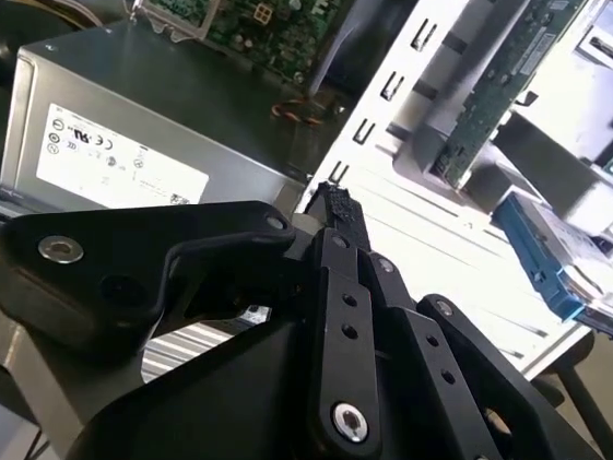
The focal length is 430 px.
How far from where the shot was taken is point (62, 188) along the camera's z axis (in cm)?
22.5

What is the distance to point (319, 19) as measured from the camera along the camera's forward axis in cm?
30.6

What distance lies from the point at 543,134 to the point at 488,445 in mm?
289

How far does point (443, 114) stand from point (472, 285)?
0.19m

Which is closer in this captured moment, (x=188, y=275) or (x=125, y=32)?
(x=188, y=275)

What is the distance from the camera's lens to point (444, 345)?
91 mm

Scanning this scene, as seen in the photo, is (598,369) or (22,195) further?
(598,369)

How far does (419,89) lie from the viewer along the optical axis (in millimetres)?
343

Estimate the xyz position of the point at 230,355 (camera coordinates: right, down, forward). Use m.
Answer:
(-0.013, 0.021, 0.073)

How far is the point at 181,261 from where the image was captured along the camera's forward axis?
0.09 meters

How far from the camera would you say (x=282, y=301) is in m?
0.11

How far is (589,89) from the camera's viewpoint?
329mm

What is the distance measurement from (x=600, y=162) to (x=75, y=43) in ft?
1.30

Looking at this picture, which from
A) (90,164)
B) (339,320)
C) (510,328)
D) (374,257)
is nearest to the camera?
(339,320)

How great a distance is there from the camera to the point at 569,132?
0.35m

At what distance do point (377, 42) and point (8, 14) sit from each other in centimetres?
29.3

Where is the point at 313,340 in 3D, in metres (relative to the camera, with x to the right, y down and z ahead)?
(0.001, 0.020, 0.078)

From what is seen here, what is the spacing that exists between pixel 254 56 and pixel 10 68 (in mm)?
194

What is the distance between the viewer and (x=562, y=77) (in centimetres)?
32.5

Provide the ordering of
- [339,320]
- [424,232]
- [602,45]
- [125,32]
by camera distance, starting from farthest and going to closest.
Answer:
[424,232], [602,45], [125,32], [339,320]

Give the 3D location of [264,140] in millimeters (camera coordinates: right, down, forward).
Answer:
(-22, -49, 237)

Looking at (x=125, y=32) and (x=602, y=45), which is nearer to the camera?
(x=125, y=32)
